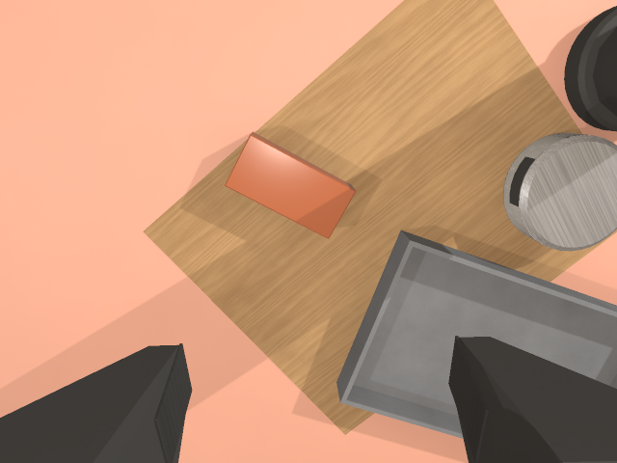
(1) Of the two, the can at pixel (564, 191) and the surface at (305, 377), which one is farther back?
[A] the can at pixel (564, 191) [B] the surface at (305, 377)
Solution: B
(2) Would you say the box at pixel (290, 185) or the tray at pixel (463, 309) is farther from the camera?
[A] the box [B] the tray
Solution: B
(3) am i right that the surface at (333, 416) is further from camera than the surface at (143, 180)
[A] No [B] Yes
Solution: B
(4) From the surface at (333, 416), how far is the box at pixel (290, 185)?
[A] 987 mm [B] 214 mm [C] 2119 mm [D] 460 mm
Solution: B
